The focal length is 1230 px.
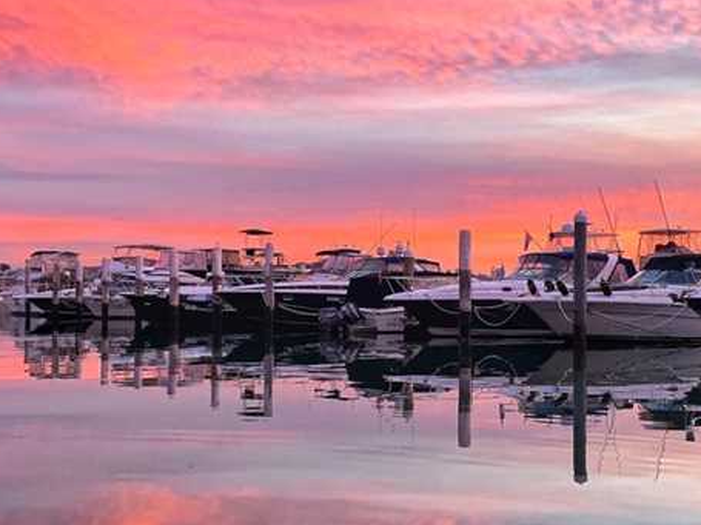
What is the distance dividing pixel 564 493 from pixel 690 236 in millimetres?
32351

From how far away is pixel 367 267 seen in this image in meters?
45.4

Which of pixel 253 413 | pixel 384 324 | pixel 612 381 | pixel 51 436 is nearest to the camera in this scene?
pixel 51 436

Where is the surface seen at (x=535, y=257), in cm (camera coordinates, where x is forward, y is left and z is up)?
(3573, -541, 13)

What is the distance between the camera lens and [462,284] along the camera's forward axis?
3213 centimetres

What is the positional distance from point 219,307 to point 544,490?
36076 mm

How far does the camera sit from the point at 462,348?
98.5ft

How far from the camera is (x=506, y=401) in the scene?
667 inches

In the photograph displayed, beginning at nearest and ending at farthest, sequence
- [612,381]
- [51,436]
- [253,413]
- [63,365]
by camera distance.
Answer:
1. [51,436]
2. [253,413]
3. [612,381]
4. [63,365]

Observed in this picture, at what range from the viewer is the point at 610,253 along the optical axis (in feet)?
124

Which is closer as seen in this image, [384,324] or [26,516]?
[26,516]

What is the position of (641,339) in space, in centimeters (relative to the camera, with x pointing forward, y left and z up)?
(3195, -765, -202)

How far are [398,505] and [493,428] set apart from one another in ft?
16.8

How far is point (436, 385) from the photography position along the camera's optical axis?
19.7 meters

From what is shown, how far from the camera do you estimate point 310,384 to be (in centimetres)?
2024

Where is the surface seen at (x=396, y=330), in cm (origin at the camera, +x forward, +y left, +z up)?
(4126, -156, -229)

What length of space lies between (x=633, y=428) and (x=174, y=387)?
832 cm

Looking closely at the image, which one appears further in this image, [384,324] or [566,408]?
[384,324]

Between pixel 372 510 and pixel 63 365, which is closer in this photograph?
pixel 372 510

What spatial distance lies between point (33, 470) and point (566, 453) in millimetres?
4776

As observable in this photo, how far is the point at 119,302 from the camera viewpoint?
193 ft

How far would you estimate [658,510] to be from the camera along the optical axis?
27.3 feet

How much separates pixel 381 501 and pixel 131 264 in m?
60.5
